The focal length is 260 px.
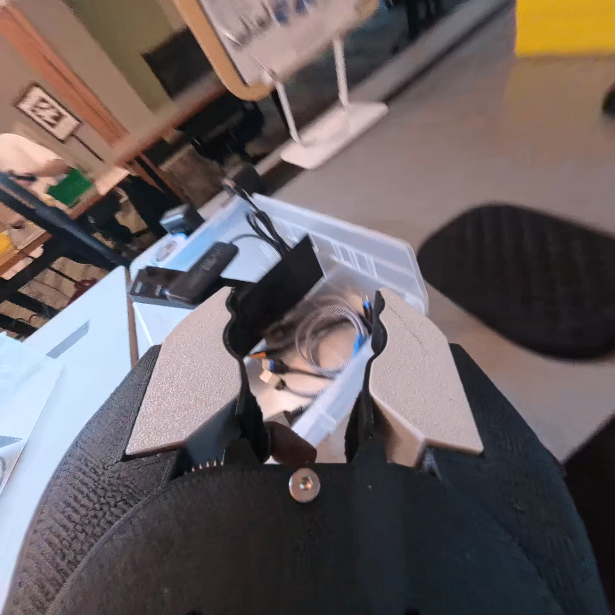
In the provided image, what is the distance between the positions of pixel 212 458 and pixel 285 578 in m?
0.04

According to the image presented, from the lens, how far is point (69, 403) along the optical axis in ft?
1.35

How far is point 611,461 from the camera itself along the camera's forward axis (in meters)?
0.17

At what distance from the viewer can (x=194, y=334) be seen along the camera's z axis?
93 millimetres

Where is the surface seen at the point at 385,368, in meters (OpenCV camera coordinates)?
(0.024, 0.019, 0.079)

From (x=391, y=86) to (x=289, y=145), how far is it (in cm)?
27.3

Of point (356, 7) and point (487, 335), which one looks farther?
point (356, 7)

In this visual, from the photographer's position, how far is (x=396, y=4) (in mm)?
2183

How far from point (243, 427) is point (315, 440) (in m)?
0.16

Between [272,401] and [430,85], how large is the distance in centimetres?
68.6

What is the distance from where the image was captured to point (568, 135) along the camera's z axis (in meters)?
0.32

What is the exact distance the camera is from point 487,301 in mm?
233

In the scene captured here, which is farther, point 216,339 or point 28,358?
point 28,358

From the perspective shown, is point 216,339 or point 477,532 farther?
point 216,339

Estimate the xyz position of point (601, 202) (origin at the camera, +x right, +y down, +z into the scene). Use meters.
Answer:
(0.296, -0.106, 0.260)

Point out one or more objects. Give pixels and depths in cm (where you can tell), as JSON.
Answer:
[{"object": "black oval mat", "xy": [519, 279], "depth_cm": 23.2}, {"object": "black divider", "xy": [286, 282], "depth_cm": 31.0}, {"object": "white box", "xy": [73, 349], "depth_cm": 50.6}, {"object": "white stand", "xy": [332, 133], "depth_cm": 58.0}, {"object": "clear plastic bin", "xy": [366, 256]}, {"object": "black hub", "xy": [206, 266], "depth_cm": 33.0}]

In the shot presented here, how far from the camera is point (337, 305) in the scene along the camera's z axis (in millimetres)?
289

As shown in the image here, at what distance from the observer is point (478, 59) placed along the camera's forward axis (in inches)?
20.45
